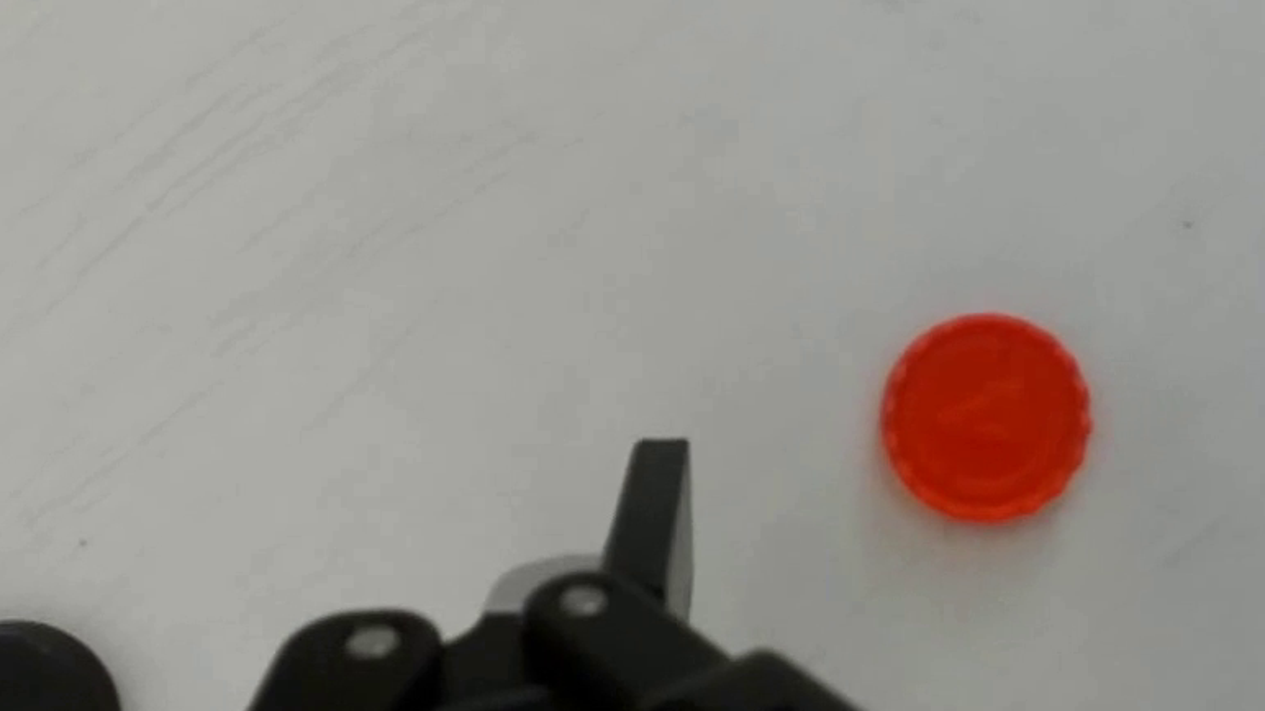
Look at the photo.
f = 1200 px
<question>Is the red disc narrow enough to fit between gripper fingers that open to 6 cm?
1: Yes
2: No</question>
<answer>1: Yes</answer>
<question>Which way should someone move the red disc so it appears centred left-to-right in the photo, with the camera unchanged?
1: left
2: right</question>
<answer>1: left</answer>
